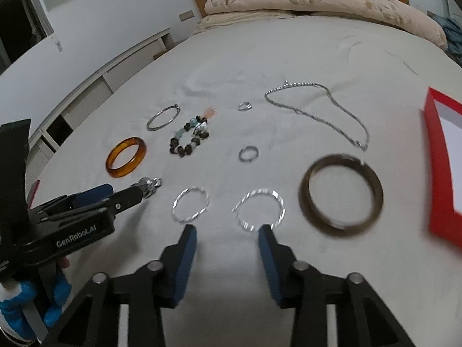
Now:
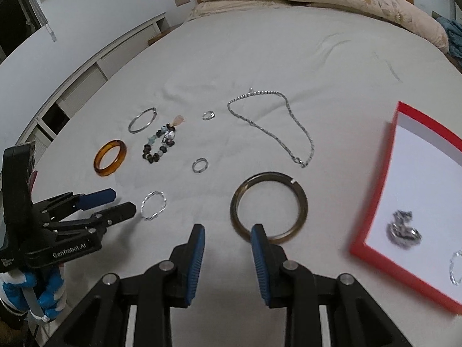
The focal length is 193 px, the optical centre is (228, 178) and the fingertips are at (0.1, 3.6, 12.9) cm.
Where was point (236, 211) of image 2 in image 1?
[310, 198]
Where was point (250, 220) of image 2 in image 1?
[327, 207]
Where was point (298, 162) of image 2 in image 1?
[358, 146]
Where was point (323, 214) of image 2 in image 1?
[397, 196]
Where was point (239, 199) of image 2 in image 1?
[307, 185]
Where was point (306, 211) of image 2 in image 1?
[382, 194]
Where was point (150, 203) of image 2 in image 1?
[185, 202]
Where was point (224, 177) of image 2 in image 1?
[282, 164]
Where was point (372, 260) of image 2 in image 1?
[456, 237]
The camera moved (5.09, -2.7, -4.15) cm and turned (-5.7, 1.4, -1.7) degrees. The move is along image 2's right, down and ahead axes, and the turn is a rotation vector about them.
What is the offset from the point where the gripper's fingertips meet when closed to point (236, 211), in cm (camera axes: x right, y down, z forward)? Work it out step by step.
In image 1: (310, 198)
Lens distortion: small
Without the rotation = (310, 198) rotated by (5.7, -1.4, 1.7) degrees = (304, 181)
Parallax in x = 304 - 236 = 68 px
Pixels from centre = 304 - 228 = 76 px
Depth = (focal length · move right - pixels from centre · move ahead) / parallax = (193 · 5.09 - 76 · (-4.15)) / 68 = (982.37 - (-315.4)) / 68 = 1297.77 / 68 = 19.1 cm
Right of the camera = (x - centre x) · depth / focal length = (236 - 228) · 19.1 / 193 = 0.8 cm
Down from the camera = (y - centre y) · depth / focal length = (211 - 178) · 19.1 / 193 = 3.3 cm
From the fingertips = (right, down, depth) - fingertips = (0.8, 3.3, 19.1) - (0.1, 3.6, 12.9) = (0.7, -0.3, 6.2) cm
If I closed now, would that point be between the fingertips? no
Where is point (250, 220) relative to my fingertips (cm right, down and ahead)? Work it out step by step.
In image 1: (327, 207)
Lens distortion: too large to triangulate
Depth ≈ 17.9 cm
Right of the camera = (x - centre x) · depth / focal length = (250 - 228) · 17.9 / 193 = 2.0 cm
Down from the camera = (y - centre y) · depth / focal length = (220 - 178) · 17.9 / 193 = 3.9 cm
From the fingertips = (right, down, depth) - fingertips = (2.0, 3.9, 17.9) - (0.1, 3.6, 12.9) = (1.9, 0.3, 5.0) cm
If I closed now, would that point be between the fingertips? no
